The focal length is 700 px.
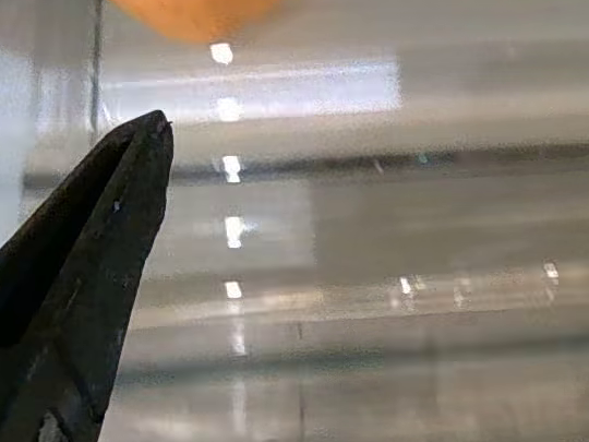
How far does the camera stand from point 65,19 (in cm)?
28.5

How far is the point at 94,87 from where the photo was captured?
29.3cm

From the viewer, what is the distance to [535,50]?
28.2 cm

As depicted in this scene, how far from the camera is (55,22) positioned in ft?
0.936

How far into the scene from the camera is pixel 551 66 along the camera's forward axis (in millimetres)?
283

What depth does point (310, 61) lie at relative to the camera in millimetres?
290

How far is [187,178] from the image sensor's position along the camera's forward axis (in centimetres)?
33.2
